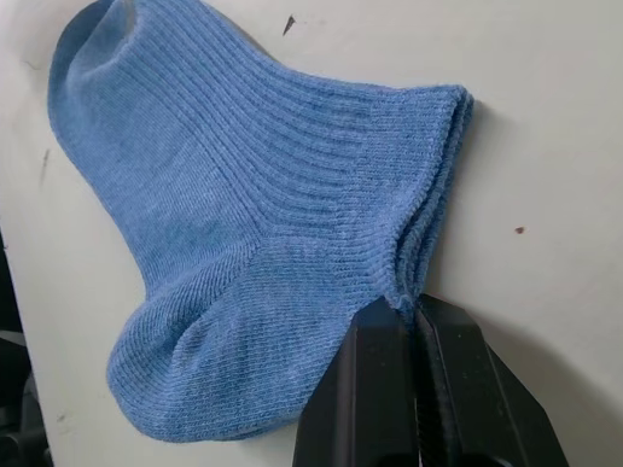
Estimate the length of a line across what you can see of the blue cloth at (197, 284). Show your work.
Actual size: about 10.6 cm
Edge pixels: (145, 432), (276, 63)
Apparent size = sqrt((276 - 145)^2 + (432 - 63)^2) = 392 px
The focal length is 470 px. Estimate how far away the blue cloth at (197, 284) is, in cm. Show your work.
Depth = focal length * actual size / apparent size = 470 * 10.6 / 392 = 12.7 cm
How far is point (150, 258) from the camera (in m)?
0.150
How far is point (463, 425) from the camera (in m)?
0.061
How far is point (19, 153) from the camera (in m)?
0.242
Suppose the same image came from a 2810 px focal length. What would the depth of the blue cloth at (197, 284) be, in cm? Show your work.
Depth = focal length * actual size / apparent size = 2810 * 10.6 / 392 = 76.0 cm
